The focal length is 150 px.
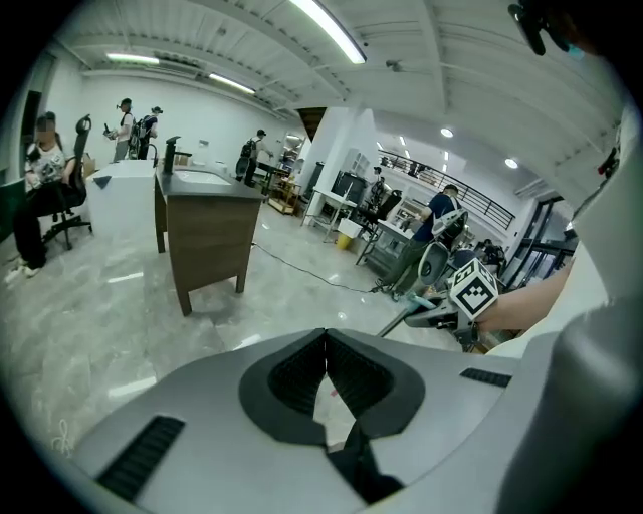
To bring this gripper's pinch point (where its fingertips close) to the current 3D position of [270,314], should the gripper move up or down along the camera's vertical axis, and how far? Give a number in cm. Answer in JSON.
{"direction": "down", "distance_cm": 37.0}

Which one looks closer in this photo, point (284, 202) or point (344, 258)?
point (344, 258)

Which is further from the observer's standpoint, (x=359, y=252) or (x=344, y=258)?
(x=359, y=252)

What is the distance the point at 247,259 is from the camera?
36.86 inches

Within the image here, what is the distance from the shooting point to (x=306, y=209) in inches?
108.86

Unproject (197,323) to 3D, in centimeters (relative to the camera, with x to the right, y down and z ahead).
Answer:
(-74.6, 41.0, 71.3)

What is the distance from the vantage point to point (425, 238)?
4.787 feet

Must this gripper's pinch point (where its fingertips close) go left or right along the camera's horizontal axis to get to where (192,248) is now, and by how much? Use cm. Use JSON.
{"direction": "left", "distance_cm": 61.3}

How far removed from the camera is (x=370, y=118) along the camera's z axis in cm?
318.4

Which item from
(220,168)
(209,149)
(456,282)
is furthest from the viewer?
(220,168)

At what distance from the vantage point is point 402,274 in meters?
1.75

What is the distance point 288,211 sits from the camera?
3.05 meters

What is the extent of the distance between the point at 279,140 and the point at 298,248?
4.59m

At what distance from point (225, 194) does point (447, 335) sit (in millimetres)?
2611

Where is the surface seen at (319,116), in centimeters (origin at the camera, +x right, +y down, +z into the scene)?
(-5.9, -360.6, 314.2)

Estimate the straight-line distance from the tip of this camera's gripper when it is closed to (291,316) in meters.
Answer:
1.07

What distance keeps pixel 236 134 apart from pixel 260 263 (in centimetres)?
437.0

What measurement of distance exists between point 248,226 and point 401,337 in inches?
62.29

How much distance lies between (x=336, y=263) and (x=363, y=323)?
96.5cm

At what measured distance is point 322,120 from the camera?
8.836ft

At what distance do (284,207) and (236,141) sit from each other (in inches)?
114.52

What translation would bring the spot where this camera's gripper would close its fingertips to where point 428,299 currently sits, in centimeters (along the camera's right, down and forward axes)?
(24.1, 5.1, 19.7)

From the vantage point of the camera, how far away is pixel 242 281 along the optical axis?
3.313 ft

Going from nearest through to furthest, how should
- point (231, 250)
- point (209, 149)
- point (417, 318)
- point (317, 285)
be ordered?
point (417, 318) → point (231, 250) → point (317, 285) → point (209, 149)

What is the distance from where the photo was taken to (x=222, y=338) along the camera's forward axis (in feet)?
2.37

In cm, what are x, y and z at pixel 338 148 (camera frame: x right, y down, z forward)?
(28.6, -195.1, 241.7)

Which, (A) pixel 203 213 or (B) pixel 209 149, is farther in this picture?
(B) pixel 209 149
